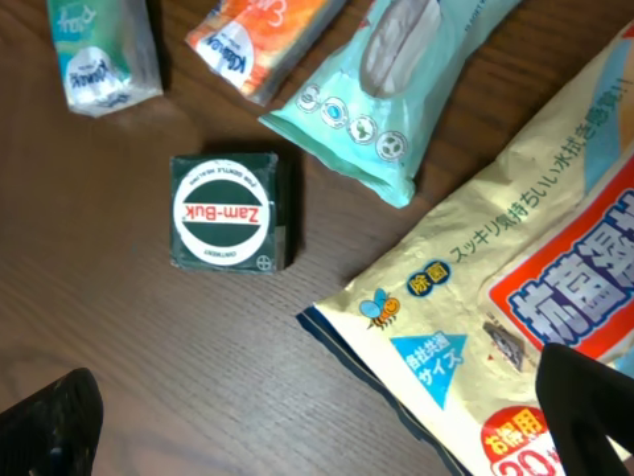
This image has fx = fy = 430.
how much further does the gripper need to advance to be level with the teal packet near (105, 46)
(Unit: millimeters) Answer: 178 mm
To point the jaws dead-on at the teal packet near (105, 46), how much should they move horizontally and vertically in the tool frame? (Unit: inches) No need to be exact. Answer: 4 in to the left, then 3 in up
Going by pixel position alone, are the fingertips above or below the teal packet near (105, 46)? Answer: below
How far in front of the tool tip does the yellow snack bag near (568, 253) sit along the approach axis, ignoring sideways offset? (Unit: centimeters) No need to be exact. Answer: 7 cm
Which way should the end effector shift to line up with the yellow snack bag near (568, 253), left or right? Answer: right
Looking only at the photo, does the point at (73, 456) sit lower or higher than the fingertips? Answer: lower
